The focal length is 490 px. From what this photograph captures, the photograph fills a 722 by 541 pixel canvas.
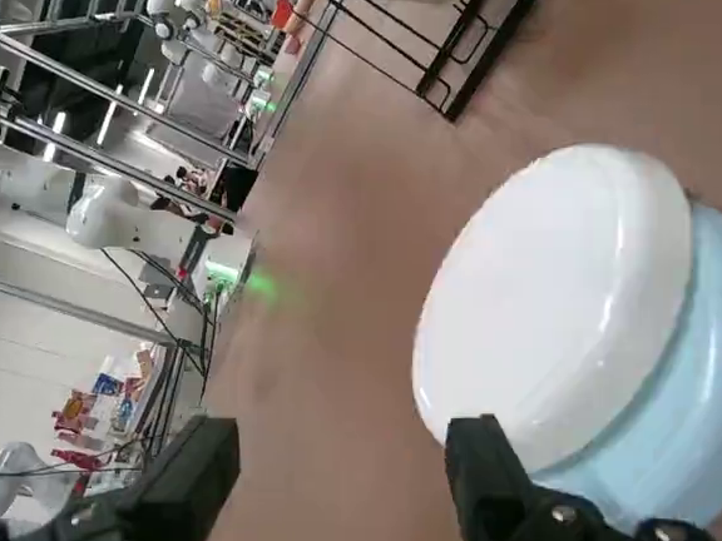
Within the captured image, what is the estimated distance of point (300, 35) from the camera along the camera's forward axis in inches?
111.76

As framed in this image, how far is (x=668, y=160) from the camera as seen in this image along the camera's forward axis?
0.235 meters

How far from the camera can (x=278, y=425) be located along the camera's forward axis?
1.870ft

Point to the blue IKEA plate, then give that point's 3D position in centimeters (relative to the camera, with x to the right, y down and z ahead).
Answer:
[711,395], at (11.5, 4.1, 15.4)

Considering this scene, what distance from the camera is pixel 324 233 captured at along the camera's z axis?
72.4 cm

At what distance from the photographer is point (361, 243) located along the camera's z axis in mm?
567

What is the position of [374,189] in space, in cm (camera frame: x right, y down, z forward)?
(1.7, -10.1, 60.7)

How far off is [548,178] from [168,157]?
694.9 cm

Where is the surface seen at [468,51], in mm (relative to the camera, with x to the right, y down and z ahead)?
(114, -231, 508)

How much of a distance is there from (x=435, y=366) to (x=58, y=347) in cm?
576.6

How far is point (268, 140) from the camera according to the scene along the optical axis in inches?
91.83

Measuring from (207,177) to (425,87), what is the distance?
641.3 centimetres

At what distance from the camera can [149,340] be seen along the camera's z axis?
2124 millimetres

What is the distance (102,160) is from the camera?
1713 mm

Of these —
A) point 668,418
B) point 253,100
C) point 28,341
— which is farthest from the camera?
point 28,341

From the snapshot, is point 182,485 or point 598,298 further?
point 598,298

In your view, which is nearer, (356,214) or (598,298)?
(598,298)

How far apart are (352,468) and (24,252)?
234.49 inches
